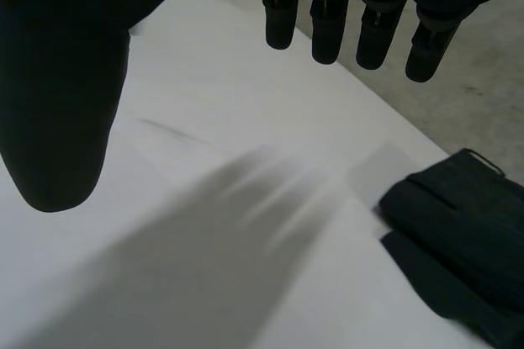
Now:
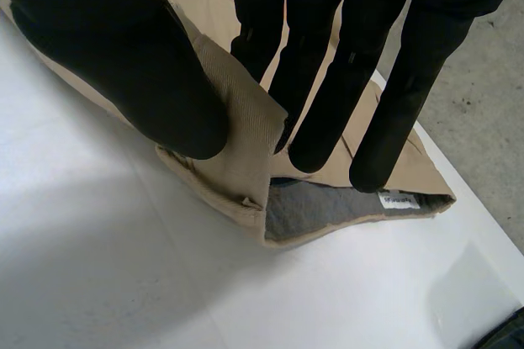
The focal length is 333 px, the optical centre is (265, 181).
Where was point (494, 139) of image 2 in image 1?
[397, 58]
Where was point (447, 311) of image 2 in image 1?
[366, 182]
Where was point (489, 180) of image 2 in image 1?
[402, 95]
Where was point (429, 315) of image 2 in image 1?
[350, 184]
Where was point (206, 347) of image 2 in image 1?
[170, 199]
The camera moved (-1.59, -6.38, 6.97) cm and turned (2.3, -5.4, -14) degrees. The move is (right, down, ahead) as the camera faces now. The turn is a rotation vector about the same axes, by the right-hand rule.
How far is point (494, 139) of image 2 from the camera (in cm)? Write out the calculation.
Match in image 1: (397, 58)
Lens distortion: small
With the camera's turn undone = (397, 58) rotated by (-2.3, 5.4, 14) degrees = (458, 108)
Disparity in x = 458 - 494 = -36 px
Pixels from centre = 458 - 265 = 193 px
Depth = (focal length · move right - pixels from centre · move ahead) / disparity = (333 · (-1.59) - 193 · 6.97) / (-36) = (-529.47 - 1345.21) / (-36) = -1874.68 / (-36) = 52.1 cm
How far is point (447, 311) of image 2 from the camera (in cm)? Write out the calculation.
Match in image 1: (366, 182)
Lens distortion: small
With the camera's turn undone = (366, 182) rotated by (-2.3, 5.4, 14) degrees = (396, 225)
Disparity in y = 225 - 311 = -86 px
Pixels from centre = 225 - 181 = 44 px
Depth = (focal length · move down - pixels from centre · move ahead) / disparity = (333 · (-6.38) - 44 · 6.97) / (-86) = (-2124.54 - 306.68) / (-86) = -2431.22 / (-86) = 28.3 cm
